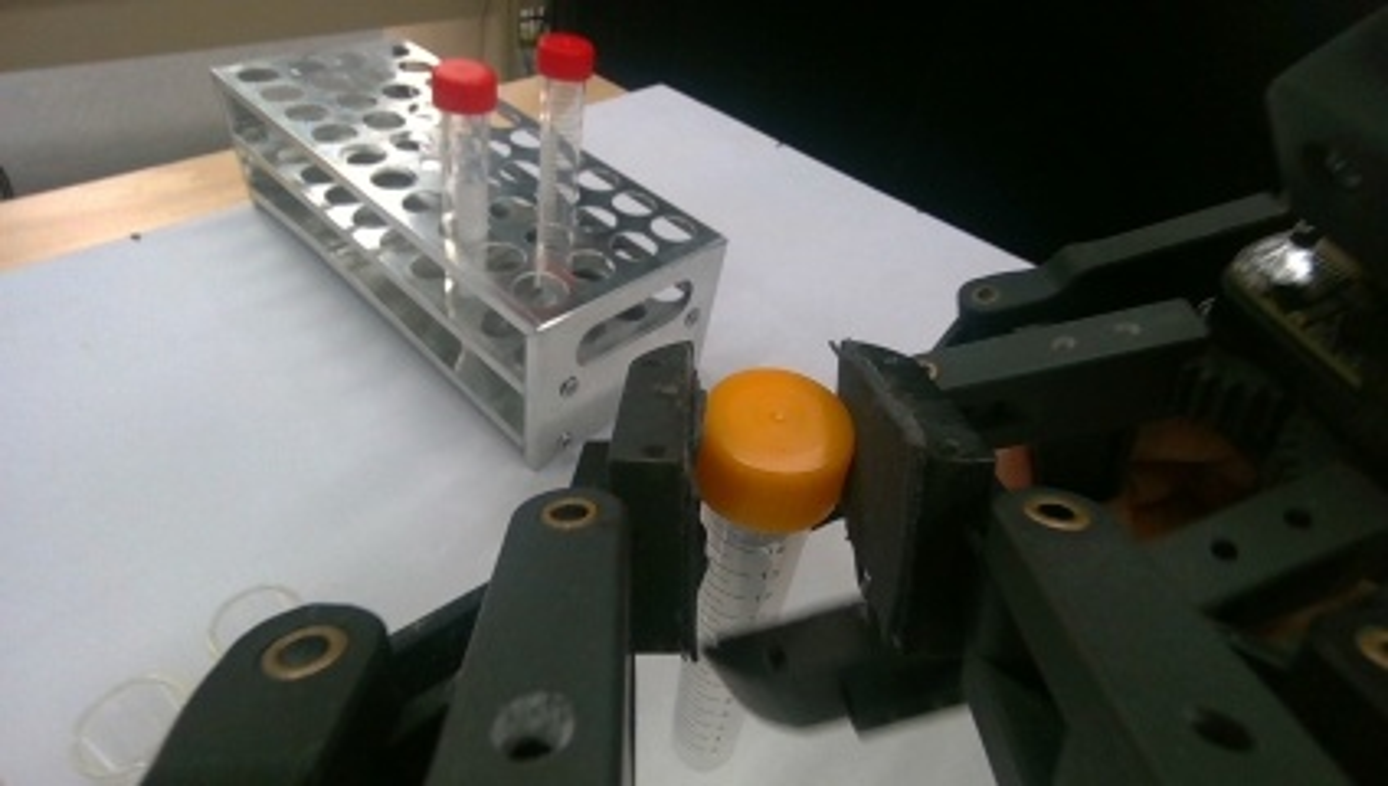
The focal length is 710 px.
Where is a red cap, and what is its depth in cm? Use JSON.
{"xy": [466, 76], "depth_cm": 22.7}
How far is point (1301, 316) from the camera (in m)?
0.107
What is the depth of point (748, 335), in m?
0.372
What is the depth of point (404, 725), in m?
0.062
